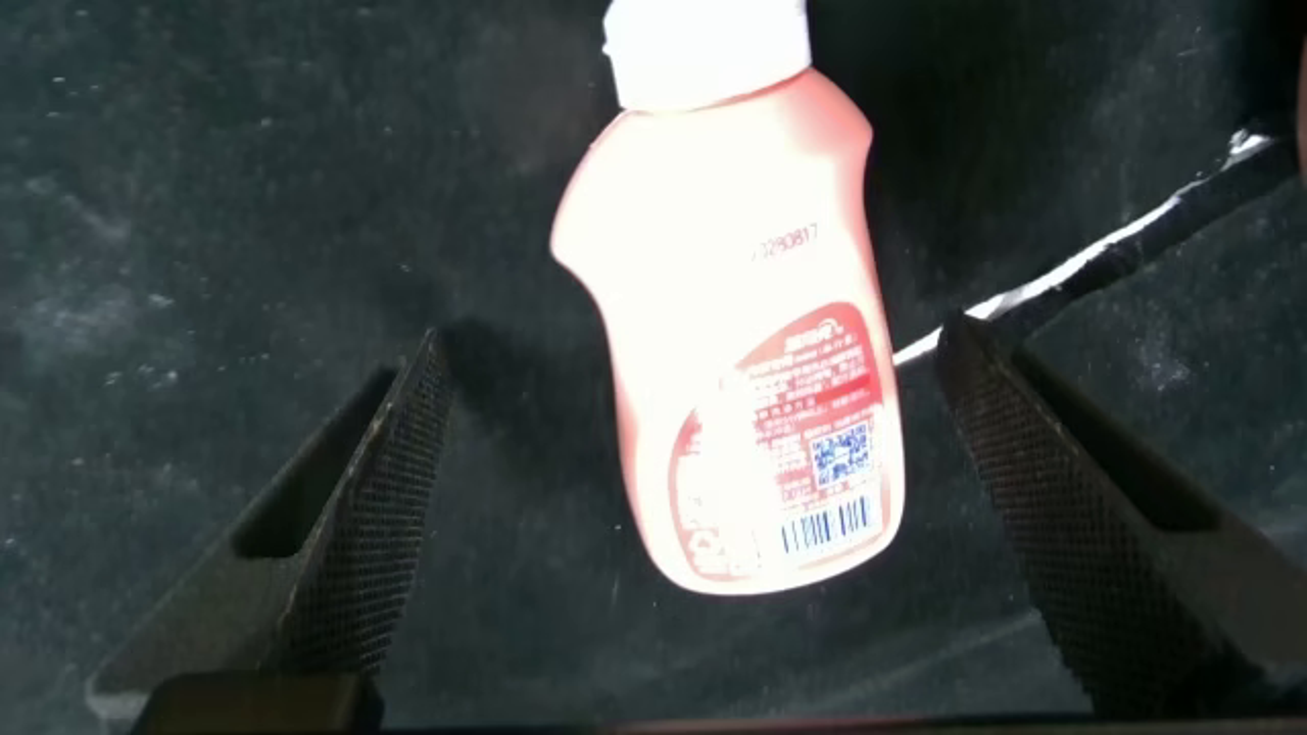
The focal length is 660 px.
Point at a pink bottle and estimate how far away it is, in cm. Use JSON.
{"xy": [730, 337], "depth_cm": 9.9}
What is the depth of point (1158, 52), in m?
0.110
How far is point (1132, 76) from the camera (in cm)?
11.2
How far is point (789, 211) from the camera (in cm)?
9.2
